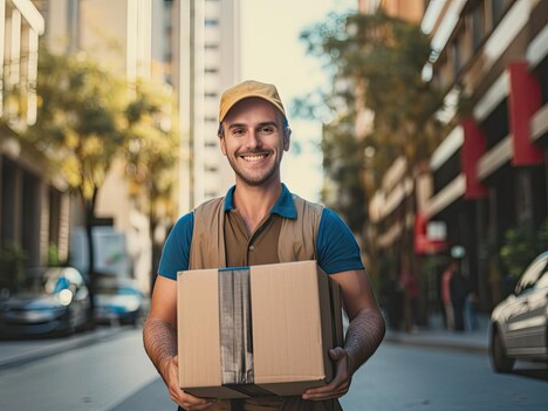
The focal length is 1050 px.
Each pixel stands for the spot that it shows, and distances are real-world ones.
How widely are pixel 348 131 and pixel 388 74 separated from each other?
305 inches

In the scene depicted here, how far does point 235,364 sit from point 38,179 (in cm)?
3843

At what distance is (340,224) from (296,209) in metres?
0.14

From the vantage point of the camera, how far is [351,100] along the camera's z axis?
32.9 m

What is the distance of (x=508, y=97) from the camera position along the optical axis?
92.4ft

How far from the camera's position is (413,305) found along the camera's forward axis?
30974 millimetres

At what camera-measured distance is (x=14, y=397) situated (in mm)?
11913

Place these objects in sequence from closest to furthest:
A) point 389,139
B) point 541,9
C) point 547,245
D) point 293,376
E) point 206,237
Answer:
1. point 293,376
2. point 206,237
3. point 547,245
4. point 541,9
5. point 389,139

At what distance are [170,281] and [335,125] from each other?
34.2 meters

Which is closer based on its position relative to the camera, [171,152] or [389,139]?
[389,139]

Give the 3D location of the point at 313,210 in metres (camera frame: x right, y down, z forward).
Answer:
(0.12, 0.01, 3.20)

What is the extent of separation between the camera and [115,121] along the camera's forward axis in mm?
34223

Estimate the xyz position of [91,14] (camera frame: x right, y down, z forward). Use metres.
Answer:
(-7.28, -7.63, 41.95)

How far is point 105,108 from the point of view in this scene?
1336 inches

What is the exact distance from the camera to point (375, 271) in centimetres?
4654

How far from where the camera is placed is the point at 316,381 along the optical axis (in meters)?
2.67

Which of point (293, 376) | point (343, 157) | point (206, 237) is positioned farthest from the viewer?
point (343, 157)

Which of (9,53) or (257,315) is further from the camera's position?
(9,53)

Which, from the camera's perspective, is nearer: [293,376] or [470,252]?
[293,376]

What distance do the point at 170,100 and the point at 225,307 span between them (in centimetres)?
3594

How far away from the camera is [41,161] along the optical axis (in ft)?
127

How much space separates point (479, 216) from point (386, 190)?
31950 mm

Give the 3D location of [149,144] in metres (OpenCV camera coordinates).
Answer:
(-4.64, -2.26, 39.08)
